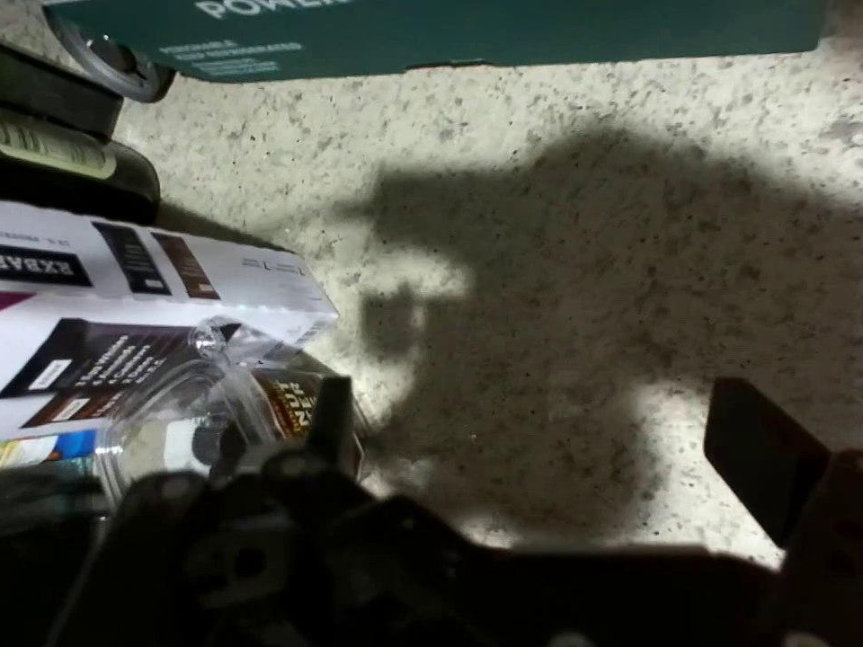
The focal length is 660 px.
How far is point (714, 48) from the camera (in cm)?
35.4
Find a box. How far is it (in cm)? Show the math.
Position in the image: (220, 39)
Endpoints: (114, 40), (817, 40)
Apparent span = 817 − 114 = 703 px
Actual span ≈ 41.2 cm
Depth = focal length × actual span ÷ apparent span = 660 × 41.2 ÷ 703 = 38.7 cm
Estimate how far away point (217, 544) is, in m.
0.109
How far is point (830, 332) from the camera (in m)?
0.335
